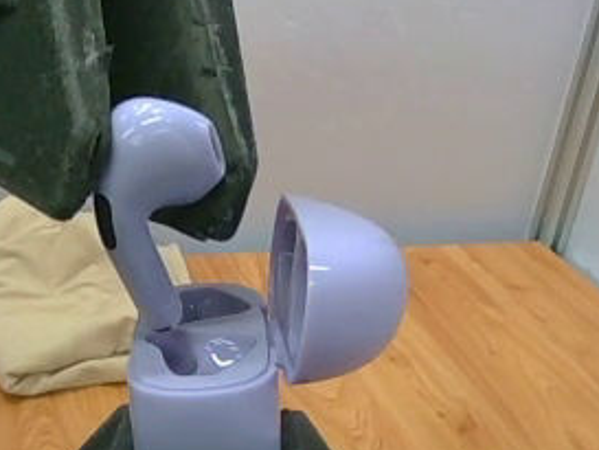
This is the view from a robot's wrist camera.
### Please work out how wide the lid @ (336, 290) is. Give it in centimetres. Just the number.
2.0

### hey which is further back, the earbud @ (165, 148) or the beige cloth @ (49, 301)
beige cloth

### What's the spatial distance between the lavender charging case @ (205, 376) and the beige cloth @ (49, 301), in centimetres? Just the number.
57.8

